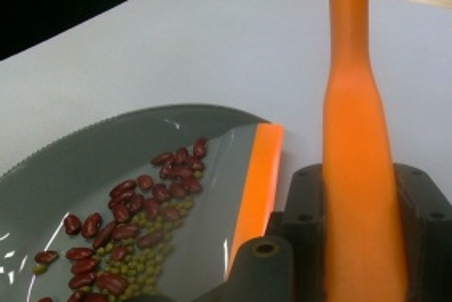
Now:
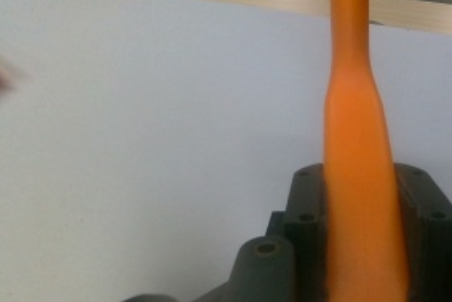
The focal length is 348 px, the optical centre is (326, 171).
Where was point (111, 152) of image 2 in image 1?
hidden
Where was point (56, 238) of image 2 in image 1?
hidden
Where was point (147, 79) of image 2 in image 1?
[417, 94]
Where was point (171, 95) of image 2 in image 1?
[449, 116]
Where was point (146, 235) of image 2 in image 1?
out of view
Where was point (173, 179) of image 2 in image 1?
out of view
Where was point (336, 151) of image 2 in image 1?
moved
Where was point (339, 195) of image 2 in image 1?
moved
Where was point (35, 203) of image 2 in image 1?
hidden
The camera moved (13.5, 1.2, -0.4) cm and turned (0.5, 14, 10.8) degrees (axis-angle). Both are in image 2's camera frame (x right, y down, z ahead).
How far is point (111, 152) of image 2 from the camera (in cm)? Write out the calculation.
Same point in image 1: hidden, so can't triangulate
Depth by eye ≈ 22.6 cm
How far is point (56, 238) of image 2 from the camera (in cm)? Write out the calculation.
Same point in image 1: hidden, so can't triangulate
Depth by eye ≈ 18.7 cm
